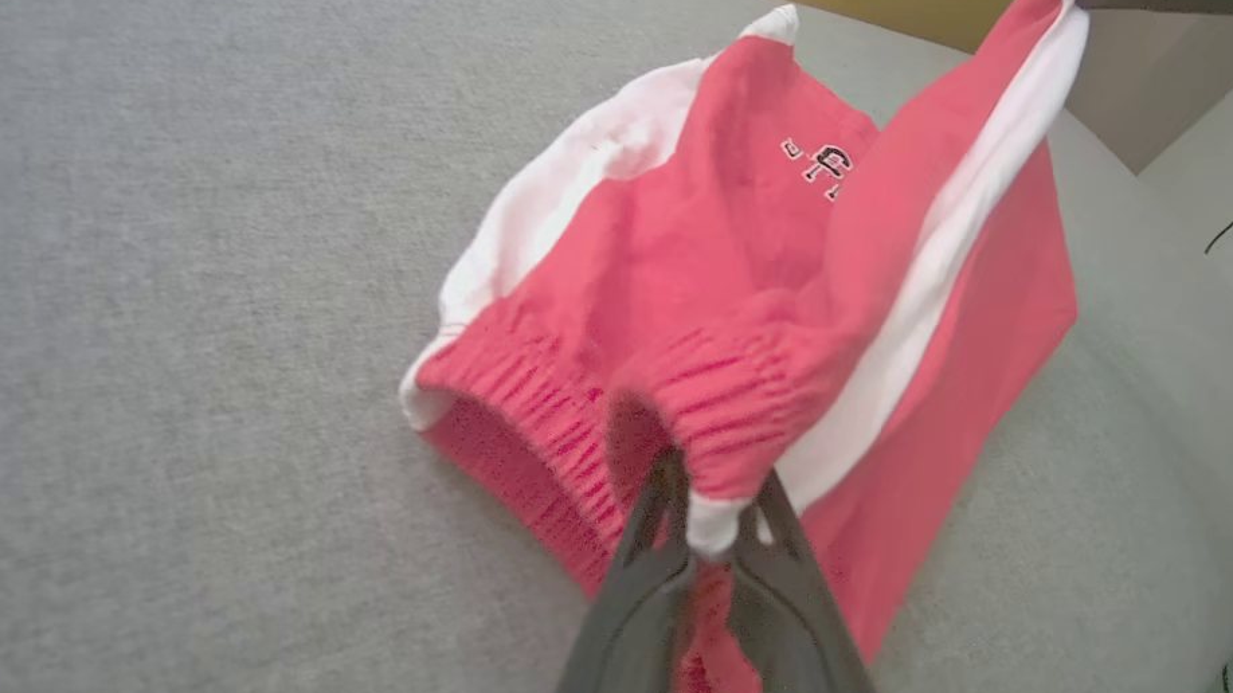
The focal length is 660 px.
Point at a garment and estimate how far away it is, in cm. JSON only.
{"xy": [717, 259], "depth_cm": 19.2}
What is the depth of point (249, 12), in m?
0.208
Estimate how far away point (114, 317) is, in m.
0.139
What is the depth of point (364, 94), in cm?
20.7
